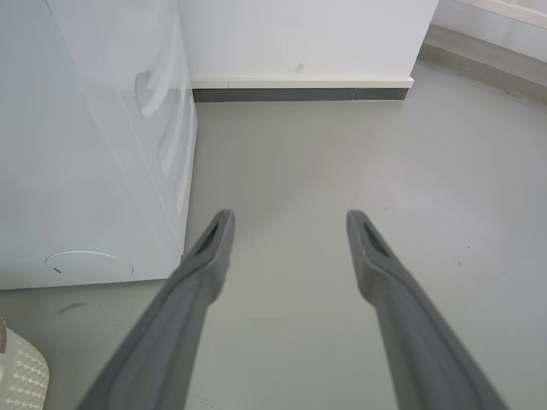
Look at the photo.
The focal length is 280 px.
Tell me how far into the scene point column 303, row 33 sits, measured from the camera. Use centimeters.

75.0

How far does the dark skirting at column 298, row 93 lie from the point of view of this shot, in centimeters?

87.9

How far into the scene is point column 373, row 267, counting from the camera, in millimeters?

86

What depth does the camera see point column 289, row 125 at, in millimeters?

819

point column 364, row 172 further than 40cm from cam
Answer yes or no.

yes

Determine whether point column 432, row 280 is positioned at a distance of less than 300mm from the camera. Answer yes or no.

no

